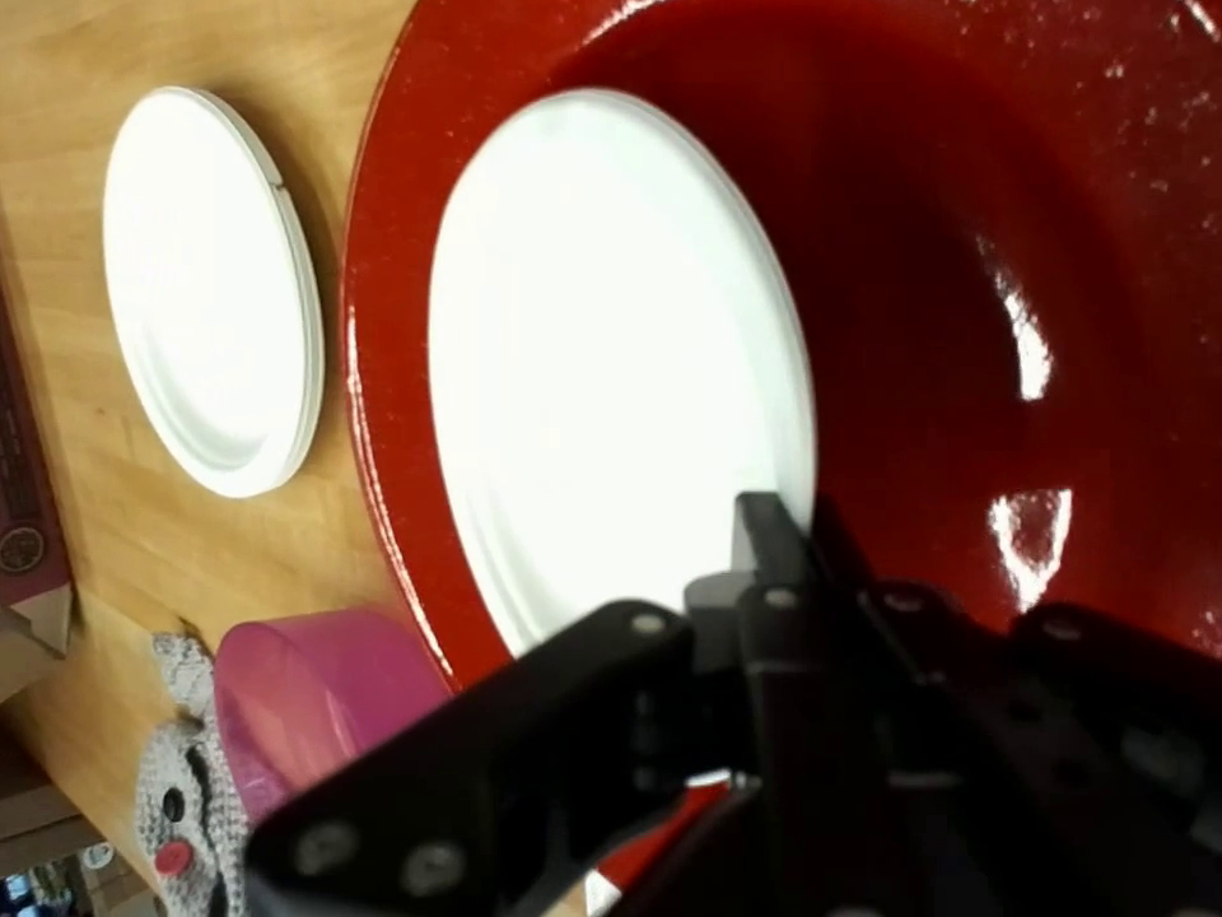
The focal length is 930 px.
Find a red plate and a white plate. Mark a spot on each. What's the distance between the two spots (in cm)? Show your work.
Red plate: pixel (1076, 192), depth ≈ 15.5 cm
White plate: pixel (210, 282), depth ≈ 36.2 cm
Difference in the image plane ≈ 23.6 cm
Depth difference = 36.2 - 15.5 = 20.7 cm
Straight-line distance = √(difference in the image plane² + depth difference²) = √(23.6² + 20.7²) = 31.4 cm
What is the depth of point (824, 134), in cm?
18.5
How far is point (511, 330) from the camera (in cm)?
23.6
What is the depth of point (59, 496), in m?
0.582
